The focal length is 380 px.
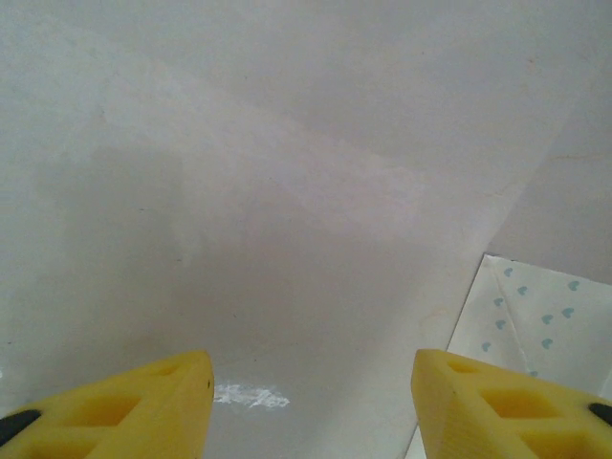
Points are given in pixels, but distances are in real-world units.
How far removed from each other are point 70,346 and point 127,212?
0.118 feet

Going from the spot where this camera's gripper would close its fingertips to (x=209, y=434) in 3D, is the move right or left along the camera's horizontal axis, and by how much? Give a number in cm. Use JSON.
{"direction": "left", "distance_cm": 3.0}

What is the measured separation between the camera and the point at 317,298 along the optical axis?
122 mm

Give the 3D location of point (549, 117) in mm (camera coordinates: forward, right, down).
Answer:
(164, 107, -49)

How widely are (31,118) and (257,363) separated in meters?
0.087

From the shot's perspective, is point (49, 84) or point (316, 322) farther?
point (316, 322)

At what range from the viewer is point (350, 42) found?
0.119 metres

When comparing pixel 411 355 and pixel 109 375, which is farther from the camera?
pixel 411 355

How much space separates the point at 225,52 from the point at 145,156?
0.118ft

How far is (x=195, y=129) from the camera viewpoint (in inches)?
3.98

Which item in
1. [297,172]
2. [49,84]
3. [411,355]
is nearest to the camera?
[49,84]

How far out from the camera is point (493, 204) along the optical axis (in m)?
0.153

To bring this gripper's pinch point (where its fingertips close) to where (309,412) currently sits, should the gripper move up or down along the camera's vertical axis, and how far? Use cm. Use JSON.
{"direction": "down", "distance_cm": 2.6}

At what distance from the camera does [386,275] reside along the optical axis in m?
0.133

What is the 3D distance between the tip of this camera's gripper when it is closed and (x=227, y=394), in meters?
0.034

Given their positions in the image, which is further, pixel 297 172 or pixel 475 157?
pixel 475 157

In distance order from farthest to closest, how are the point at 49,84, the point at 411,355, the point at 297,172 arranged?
the point at 411,355 > the point at 297,172 > the point at 49,84

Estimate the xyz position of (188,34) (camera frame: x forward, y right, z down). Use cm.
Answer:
(9.8, -3.1, -5.1)

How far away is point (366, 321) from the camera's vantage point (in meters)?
0.131

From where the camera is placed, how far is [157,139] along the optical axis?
9.7 centimetres

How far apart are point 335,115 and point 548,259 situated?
12.7 cm

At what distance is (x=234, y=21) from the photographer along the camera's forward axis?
0.103 m

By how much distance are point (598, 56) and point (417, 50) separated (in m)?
0.110

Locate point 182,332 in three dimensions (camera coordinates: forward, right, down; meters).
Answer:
(0.104, -0.035, 0.029)

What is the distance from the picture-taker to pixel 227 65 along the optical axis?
0.103 m

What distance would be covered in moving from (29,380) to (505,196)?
171 millimetres

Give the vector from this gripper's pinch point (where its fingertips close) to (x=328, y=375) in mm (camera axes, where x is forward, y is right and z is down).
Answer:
(33, 6, 14)
